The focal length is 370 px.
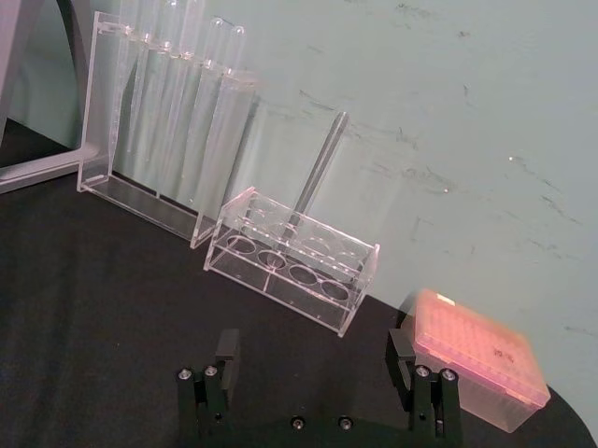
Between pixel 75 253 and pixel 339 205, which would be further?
pixel 339 205

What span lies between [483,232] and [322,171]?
177mm

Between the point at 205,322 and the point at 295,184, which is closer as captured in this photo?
the point at 205,322

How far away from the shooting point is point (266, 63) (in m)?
0.374

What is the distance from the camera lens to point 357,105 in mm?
362

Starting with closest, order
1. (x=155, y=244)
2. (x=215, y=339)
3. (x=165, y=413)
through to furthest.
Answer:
1. (x=165, y=413)
2. (x=215, y=339)
3. (x=155, y=244)

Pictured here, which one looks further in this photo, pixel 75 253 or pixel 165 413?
pixel 75 253

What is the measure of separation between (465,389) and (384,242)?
16.1 cm

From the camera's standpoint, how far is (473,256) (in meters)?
0.384

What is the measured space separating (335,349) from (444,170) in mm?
203

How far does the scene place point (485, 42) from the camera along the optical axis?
0.313 meters

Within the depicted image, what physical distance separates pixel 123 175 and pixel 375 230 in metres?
0.321

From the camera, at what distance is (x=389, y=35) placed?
0.332 meters

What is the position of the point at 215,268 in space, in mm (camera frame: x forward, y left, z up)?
(371, 82, -45)

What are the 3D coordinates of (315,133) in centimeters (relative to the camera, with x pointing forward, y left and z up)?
(38.5, -1.9, 9.6)

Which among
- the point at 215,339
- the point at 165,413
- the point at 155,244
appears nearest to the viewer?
the point at 165,413

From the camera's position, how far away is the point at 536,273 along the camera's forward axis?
1.218ft

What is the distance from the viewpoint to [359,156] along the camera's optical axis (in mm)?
381

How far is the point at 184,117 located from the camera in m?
0.415

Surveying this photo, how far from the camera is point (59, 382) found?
0.760 feet

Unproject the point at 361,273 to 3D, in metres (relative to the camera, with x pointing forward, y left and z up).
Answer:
(0.406, -0.071, -0.054)

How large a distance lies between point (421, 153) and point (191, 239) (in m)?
0.256

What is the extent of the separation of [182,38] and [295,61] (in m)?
0.108
